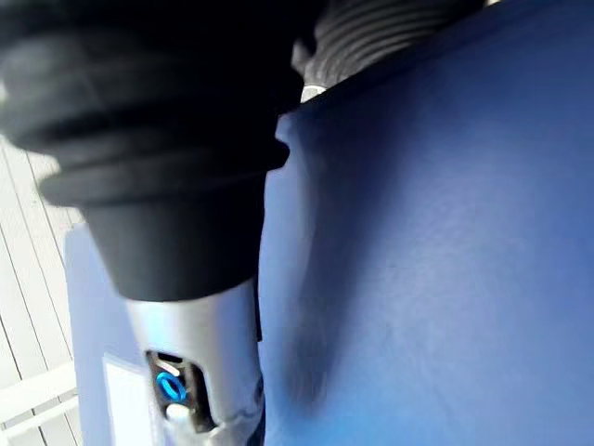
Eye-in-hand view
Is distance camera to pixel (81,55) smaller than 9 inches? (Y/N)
Y

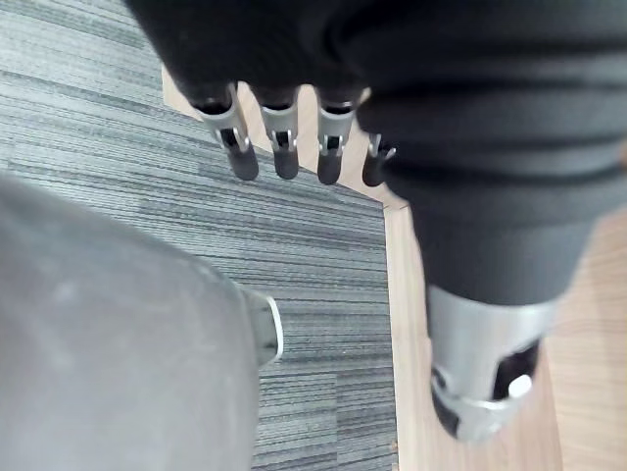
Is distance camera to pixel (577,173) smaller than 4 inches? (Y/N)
Y

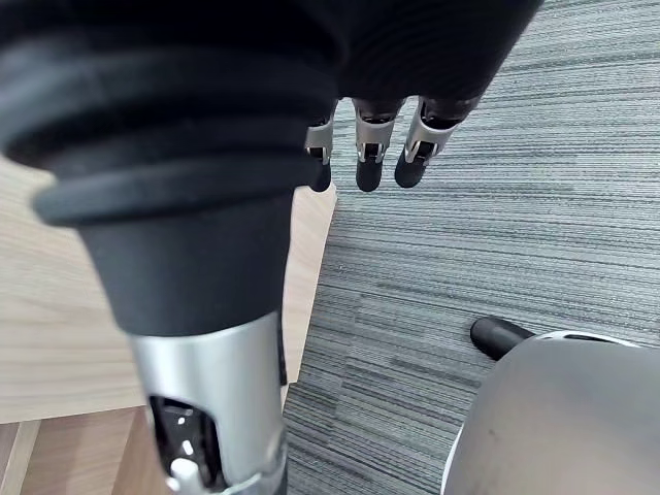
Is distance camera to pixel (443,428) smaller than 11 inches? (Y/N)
N

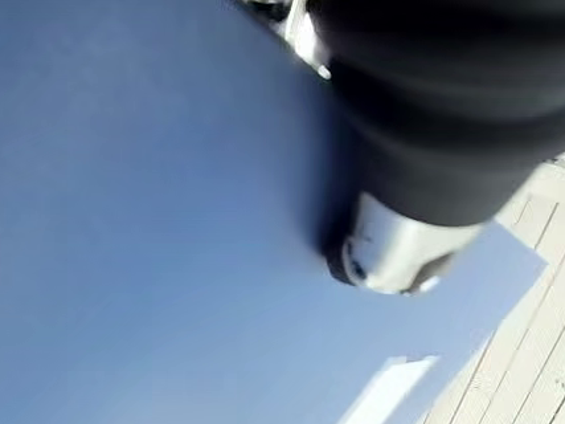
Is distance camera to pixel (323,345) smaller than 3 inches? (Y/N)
N

